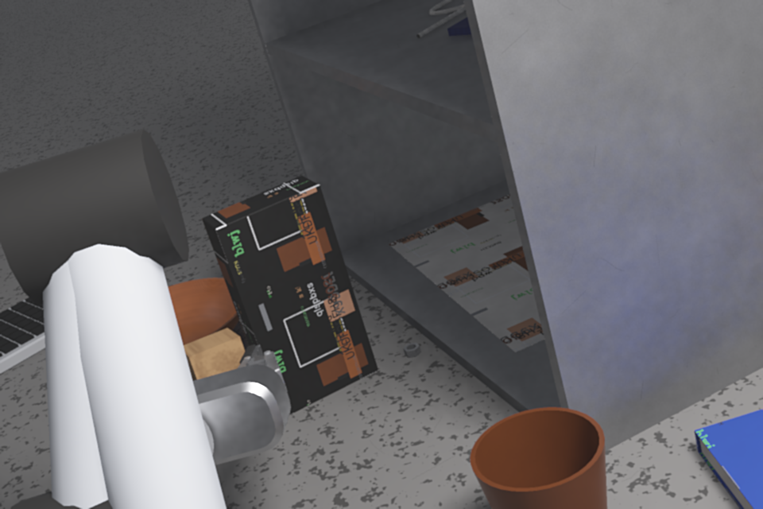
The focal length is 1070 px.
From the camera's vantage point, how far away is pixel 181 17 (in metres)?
2.910

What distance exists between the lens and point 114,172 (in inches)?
20.80

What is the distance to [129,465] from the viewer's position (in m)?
0.506

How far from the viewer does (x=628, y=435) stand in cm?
74.1

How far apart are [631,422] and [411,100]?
10.66 inches

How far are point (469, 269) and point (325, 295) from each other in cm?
19.5

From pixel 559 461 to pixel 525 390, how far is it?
147 mm

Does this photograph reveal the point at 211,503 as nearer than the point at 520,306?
Yes

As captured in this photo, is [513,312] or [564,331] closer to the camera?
[564,331]

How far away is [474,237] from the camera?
108.4cm

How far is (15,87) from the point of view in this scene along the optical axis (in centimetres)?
263.2

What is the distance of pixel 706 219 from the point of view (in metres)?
0.715

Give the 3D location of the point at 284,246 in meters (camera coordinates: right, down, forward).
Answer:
(-0.077, -0.006, 0.849)

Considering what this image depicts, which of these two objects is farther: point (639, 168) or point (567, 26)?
point (639, 168)

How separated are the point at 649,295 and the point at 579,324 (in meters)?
0.055

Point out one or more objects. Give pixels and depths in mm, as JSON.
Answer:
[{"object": "nut", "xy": [412, 350], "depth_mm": 921}]

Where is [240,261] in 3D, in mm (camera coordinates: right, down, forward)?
(-110, 5, 836)

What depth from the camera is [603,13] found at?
638 millimetres
